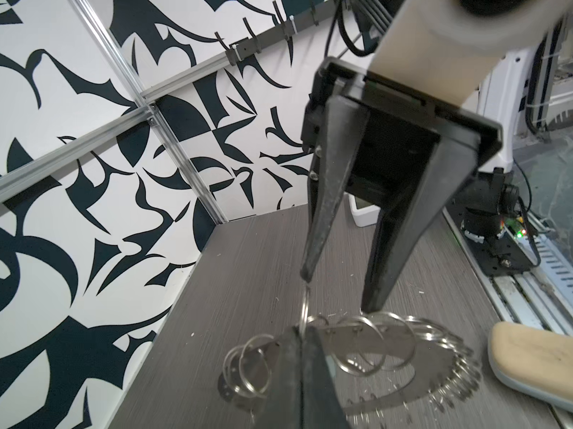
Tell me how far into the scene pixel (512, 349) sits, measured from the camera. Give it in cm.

29.1 centimetres

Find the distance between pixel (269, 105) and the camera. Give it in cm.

69.8 centimetres

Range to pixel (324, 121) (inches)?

4.5 inches

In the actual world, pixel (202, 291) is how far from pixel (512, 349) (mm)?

640 millimetres

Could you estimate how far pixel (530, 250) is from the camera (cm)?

39.9 centimetres

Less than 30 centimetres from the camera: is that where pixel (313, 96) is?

yep

